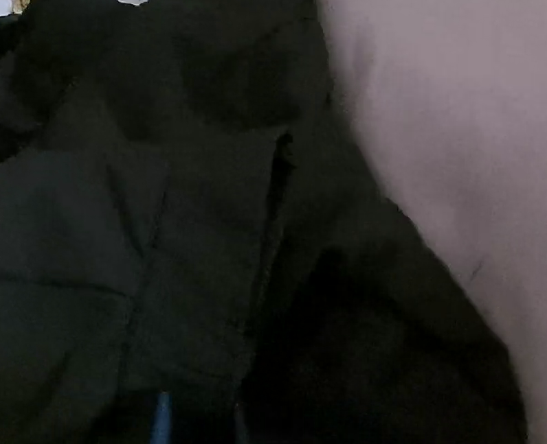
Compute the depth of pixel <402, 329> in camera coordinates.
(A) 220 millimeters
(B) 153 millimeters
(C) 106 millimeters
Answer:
C
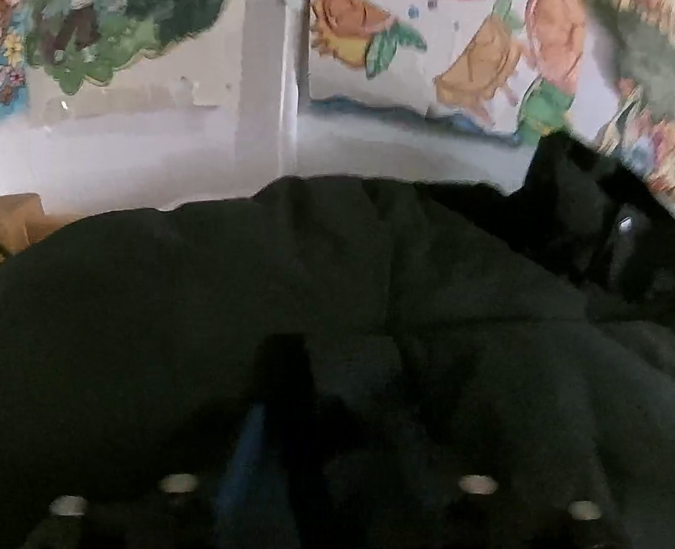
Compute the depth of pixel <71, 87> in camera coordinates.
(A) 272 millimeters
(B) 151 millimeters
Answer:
A
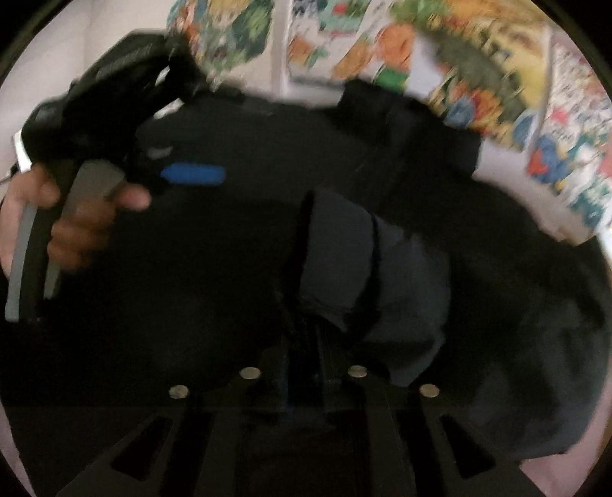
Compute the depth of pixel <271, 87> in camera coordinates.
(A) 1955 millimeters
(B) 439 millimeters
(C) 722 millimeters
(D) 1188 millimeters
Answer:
B
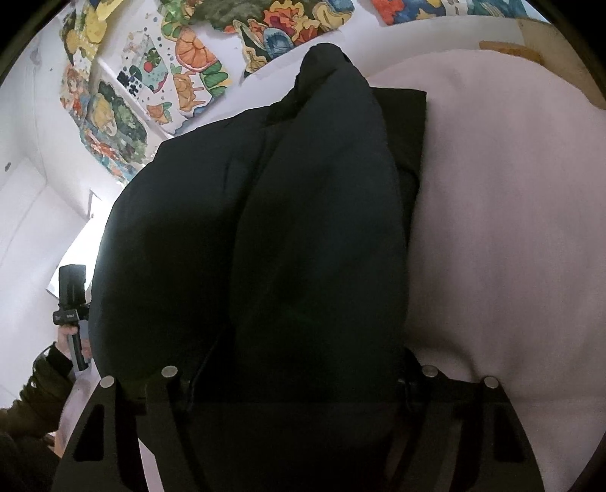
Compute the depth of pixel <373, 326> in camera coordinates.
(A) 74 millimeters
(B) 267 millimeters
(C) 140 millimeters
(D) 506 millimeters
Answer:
A
